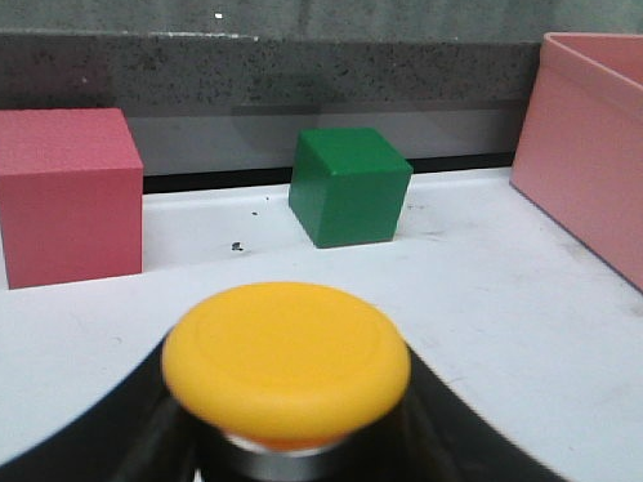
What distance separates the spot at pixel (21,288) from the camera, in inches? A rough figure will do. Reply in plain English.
Seen from the camera, the spot at pixel (21,288) lies at a depth of 11 inches.

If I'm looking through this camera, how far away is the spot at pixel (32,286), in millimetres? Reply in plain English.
The spot at pixel (32,286) is at a depth of 283 millimetres.

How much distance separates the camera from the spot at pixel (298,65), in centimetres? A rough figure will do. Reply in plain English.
The distance between the lens and the spot at pixel (298,65) is 35 centimetres.

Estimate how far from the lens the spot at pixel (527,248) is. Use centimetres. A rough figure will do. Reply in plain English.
The depth of the spot at pixel (527,248) is 38 centimetres.

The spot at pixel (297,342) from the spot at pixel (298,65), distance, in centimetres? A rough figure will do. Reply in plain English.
A string stretched from the spot at pixel (297,342) to the spot at pixel (298,65) would measure 28 centimetres.

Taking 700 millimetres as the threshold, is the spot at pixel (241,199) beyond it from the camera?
no

